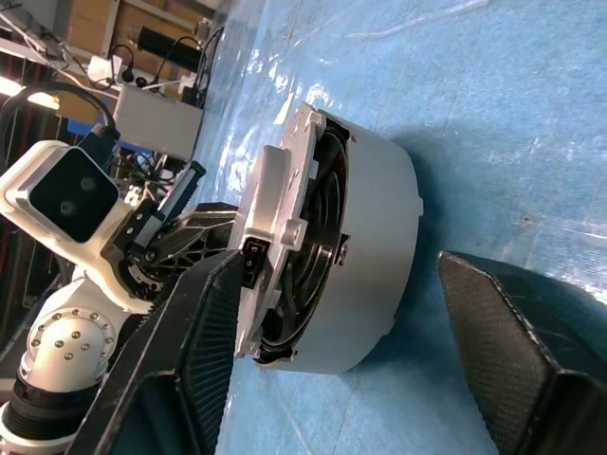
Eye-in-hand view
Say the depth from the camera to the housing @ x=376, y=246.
10.2 centimeters.
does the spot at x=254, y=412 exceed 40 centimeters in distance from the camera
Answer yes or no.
No.
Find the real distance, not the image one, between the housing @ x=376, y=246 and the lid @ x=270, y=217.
3.3 centimeters.
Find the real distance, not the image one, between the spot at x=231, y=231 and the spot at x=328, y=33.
15.8 centimeters.
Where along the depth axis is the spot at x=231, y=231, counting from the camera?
15.2 centimeters.
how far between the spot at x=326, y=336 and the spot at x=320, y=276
1.8 centimeters.
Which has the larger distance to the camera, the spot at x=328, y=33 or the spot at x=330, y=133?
The spot at x=328, y=33.
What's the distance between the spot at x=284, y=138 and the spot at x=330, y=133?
2.6 centimeters.
